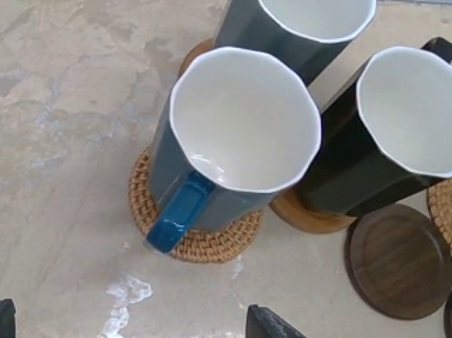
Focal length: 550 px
Query: Judging by the camera image, is 'the gripper is not to the right of the light blue cup' true or false?
Result: true
Query: To push the woven coaster @ (447, 197) aside, should the gripper travel along the left or right part of the frame?
Result: right
Query: Should a planner that only sees the right half of the picture be able to grasp the woven coaster @ (447, 197)?
Result: yes
